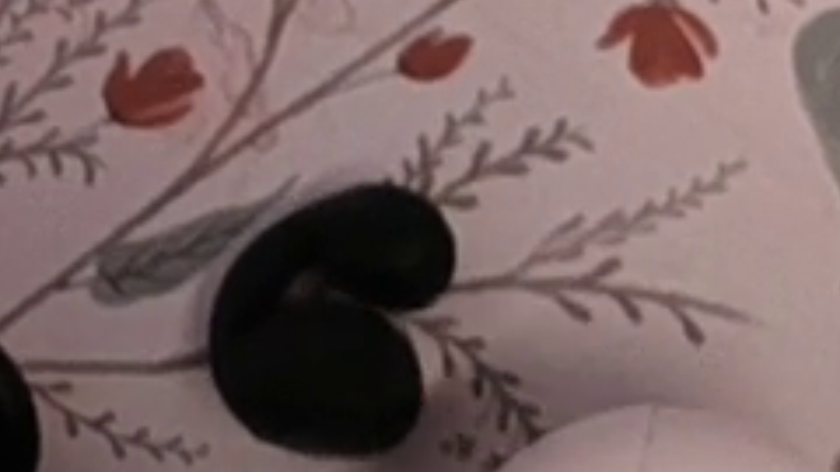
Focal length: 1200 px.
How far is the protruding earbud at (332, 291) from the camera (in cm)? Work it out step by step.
True span ~ 2.5 cm
Opposite edges: (296, 447), (358, 185)
Span in pixels = sqrt((358 - 296)**2 + (447 - 185)**2) = 269 px
Distance from the camera = focal length * true span / span in pixels = 1200 * 2.5 / 269 = 11.2 cm
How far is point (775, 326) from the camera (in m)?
0.116
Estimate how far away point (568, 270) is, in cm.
11.7
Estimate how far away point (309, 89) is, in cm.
12.2
